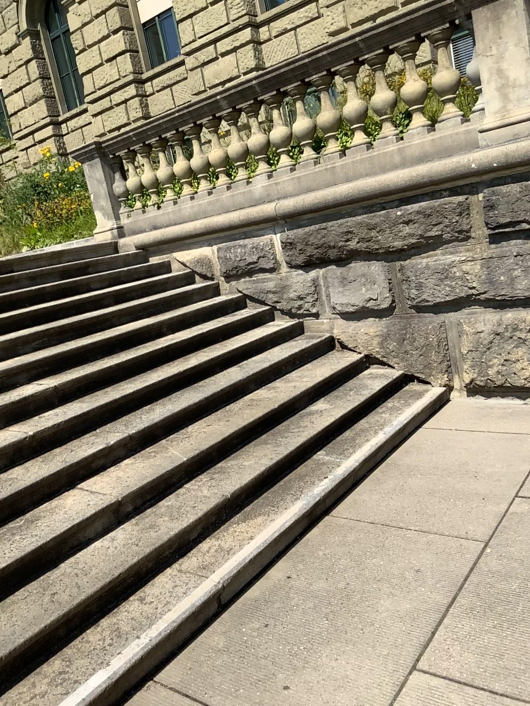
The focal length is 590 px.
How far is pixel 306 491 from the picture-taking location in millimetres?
3279

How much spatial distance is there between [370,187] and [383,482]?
238cm

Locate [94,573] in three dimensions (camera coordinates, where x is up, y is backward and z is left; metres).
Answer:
(-0.98, -2.52, 0.73)

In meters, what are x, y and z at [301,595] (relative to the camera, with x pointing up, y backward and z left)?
(-1.09, -2.55, -0.16)

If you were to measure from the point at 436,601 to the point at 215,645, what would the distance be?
0.89m

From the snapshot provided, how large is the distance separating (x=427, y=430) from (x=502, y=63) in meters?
2.51

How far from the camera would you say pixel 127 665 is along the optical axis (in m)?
2.15

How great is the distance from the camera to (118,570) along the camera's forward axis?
255 centimetres

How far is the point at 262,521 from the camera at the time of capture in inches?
118

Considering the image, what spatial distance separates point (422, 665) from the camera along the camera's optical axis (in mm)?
2018

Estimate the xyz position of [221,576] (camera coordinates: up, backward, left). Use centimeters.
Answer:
(-102, -258, 19)

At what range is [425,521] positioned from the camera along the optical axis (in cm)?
294

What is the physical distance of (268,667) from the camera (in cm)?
216

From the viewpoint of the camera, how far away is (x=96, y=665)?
86.5 inches

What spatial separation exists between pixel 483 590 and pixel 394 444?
165cm

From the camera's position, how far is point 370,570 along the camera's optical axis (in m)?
2.62
